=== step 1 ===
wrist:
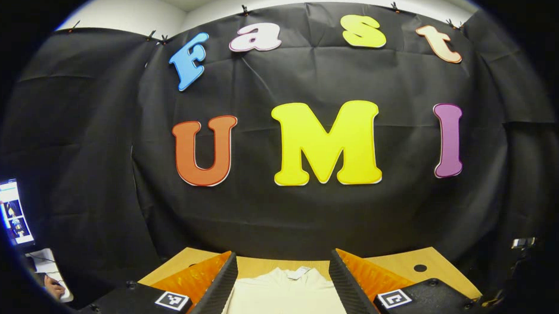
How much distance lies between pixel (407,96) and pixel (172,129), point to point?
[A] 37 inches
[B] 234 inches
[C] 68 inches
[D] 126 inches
A

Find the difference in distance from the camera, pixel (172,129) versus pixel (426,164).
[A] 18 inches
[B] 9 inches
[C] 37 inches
B

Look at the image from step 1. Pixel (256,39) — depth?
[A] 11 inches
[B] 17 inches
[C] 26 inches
C

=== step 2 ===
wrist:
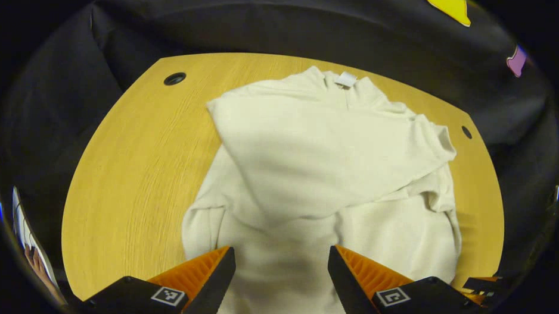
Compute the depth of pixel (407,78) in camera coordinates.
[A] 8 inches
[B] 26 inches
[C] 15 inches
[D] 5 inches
C

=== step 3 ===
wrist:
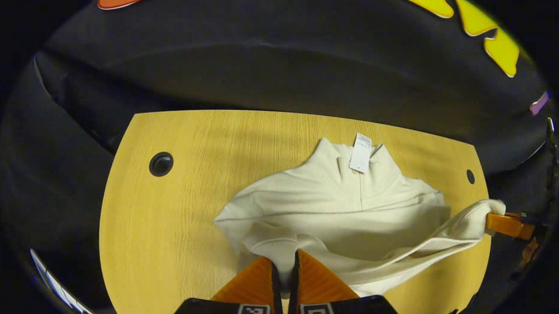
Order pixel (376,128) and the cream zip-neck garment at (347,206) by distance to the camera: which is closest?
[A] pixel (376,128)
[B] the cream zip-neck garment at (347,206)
B

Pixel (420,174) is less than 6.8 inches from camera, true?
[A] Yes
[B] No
B

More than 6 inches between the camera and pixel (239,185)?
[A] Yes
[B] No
A

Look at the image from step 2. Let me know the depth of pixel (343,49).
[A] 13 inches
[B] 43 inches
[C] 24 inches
A

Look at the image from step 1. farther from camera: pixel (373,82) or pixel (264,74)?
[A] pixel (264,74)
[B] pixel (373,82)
A

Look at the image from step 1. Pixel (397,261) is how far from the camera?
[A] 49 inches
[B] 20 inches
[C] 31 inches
B

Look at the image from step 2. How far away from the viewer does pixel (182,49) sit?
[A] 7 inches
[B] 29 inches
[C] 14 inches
C

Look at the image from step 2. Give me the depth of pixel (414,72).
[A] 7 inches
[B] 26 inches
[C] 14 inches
C

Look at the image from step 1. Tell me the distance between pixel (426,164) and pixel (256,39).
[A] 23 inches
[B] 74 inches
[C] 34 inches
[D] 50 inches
C

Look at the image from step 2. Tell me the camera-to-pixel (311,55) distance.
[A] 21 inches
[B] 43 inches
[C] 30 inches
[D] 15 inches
D

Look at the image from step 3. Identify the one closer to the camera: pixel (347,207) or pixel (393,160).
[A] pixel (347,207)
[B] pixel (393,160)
A

